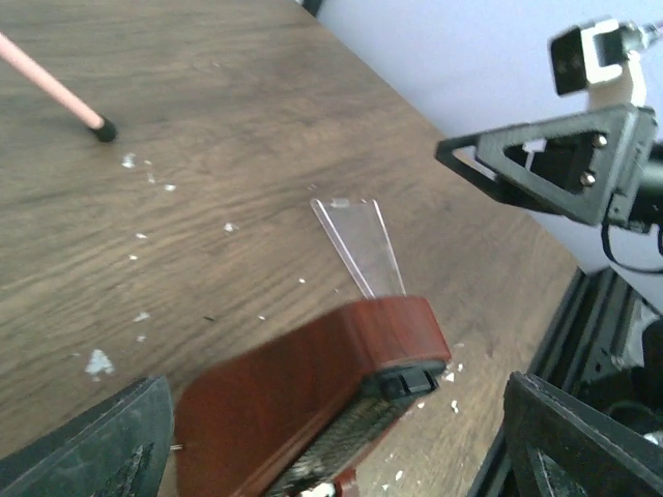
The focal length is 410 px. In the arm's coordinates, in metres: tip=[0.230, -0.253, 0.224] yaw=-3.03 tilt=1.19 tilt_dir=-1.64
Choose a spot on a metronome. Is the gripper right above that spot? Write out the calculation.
Metronome: at (300, 399)
Where the gripper would land: (229, 492)
Error right in the image ≈ 0.008 m
Error up in the image ≈ 0.020 m
Image right, in the arm's axes = (cos(yaw), sin(yaw)) = (cos(-3.03), sin(-3.03)) = (-0.994, -0.111)
Image up, in the arm's axes = (-sin(yaw), cos(yaw)) = (0.111, -0.994)
Move = error right * image right + error up * image up = 0.008 * (-0.994, -0.111) + 0.020 * (0.111, -0.994) = (-0.006, -0.021) m
New position = tip + move = (0.230, -0.253) + (-0.006, -0.021) = (0.224, -0.274) m
Distance to move = sqrt((-0.006)^2 + (-0.021)^2) = 0.022 m
Lined up (within 0.02 m)? 0.022 >= 0.02, so no
